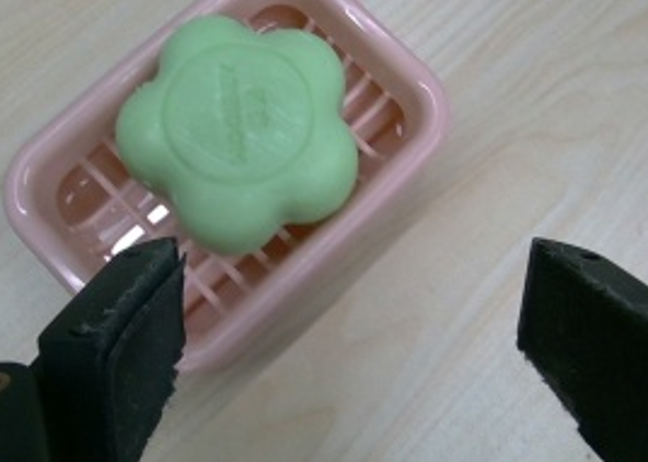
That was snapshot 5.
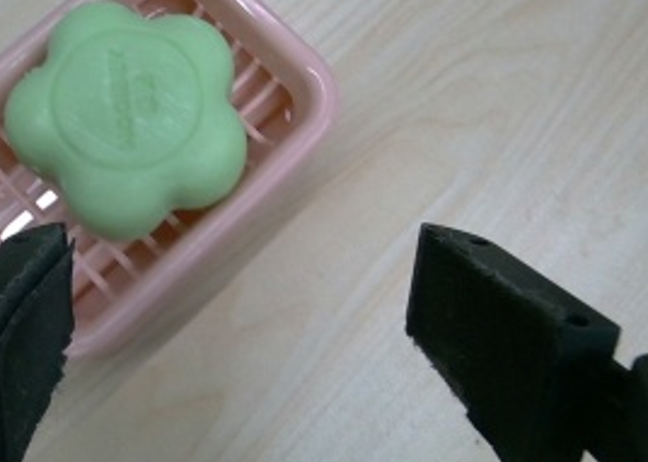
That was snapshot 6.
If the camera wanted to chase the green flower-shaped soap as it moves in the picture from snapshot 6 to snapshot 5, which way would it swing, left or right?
right
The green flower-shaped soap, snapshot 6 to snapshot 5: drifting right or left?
right
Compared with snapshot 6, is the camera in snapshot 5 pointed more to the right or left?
left
